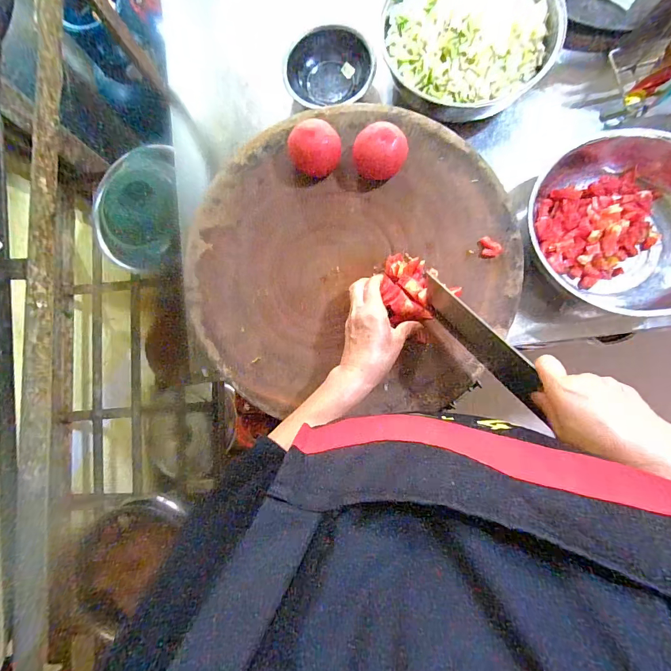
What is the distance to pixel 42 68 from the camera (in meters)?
0.408

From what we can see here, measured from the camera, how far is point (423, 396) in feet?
1.632

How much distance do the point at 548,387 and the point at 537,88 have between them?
0.576 metres

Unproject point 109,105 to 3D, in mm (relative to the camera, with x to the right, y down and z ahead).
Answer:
(-612, -625, 1006)

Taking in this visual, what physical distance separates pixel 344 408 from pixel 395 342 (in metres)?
0.101

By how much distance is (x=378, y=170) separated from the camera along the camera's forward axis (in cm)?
51.0

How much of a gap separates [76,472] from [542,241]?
1.100 metres

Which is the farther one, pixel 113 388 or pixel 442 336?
pixel 113 388

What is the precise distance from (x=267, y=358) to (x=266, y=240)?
0.174m

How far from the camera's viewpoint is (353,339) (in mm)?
447

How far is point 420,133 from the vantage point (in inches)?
20.94

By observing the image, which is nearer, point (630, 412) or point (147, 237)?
point (630, 412)

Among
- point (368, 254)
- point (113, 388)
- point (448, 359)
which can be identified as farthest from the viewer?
point (113, 388)

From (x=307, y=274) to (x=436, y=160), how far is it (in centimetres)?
24.7

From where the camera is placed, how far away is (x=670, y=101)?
53.9cm

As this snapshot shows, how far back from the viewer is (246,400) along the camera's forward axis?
51.3 centimetres

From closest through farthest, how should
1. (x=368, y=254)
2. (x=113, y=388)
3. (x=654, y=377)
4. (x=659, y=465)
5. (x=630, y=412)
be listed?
(x=659, y=465), (x=630, y=412), (x=368, y=254), (x=113, y=388), (x=654, y=377)

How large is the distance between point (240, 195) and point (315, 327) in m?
0.229

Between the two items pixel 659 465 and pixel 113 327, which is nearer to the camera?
pixel 659 465

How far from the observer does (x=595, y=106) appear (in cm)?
59.3

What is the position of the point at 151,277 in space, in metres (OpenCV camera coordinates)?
(-0.419, -0.131, 0.843)

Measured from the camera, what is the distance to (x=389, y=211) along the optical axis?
1.805 ft

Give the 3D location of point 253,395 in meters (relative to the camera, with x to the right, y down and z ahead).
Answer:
(-0.114, 0.084, 0.517)
